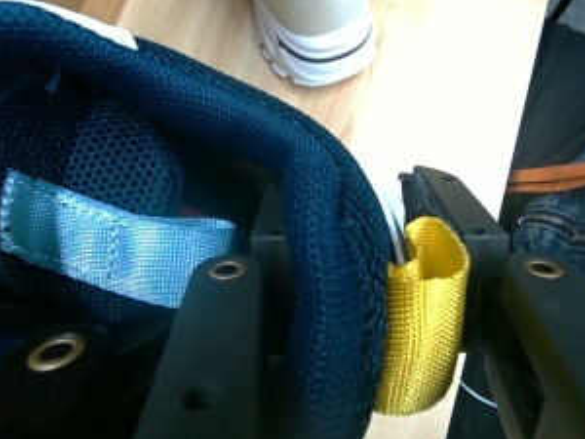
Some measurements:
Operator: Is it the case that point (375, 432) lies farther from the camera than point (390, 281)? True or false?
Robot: True.
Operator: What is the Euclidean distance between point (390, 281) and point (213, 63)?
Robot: Around 27.2 centimetres.
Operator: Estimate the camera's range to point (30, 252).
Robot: Around 9.4 centimetres.
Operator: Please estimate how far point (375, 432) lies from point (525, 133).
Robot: Around 31.7 centimetres.
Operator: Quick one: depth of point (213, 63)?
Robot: Around 30.7 centimetres.
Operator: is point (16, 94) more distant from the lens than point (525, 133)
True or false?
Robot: False.
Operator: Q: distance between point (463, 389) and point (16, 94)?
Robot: Around 38.2 centimetres.
